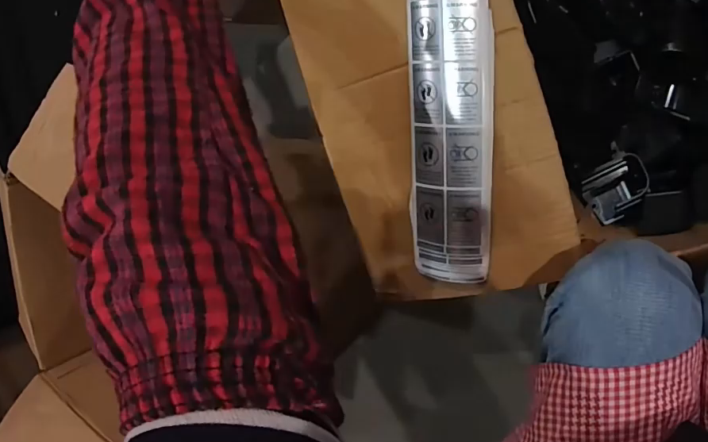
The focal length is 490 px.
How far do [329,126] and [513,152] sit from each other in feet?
0.679

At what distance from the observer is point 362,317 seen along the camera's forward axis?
0.810 metres

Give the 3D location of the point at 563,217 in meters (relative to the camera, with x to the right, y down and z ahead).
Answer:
(0.204, 0.001, 0.449)

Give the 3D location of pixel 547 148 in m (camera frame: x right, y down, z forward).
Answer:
(0.188, -0.067, 0.445)

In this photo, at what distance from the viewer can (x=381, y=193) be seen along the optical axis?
537 millimetres

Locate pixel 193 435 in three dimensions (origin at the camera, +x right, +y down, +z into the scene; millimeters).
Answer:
(-58, 78, 155)

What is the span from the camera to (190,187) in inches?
8.11

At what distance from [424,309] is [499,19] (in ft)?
1.813

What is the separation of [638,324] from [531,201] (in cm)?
18.5

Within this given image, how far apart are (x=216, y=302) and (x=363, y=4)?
1.294 ft

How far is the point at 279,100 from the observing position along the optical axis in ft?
2.796

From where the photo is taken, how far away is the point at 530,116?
443 millimetres

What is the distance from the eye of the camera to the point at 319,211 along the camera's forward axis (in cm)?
62.7

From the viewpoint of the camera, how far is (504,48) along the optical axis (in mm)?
431

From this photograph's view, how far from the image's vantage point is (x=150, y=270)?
186 mm

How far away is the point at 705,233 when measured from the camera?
451 millimetres
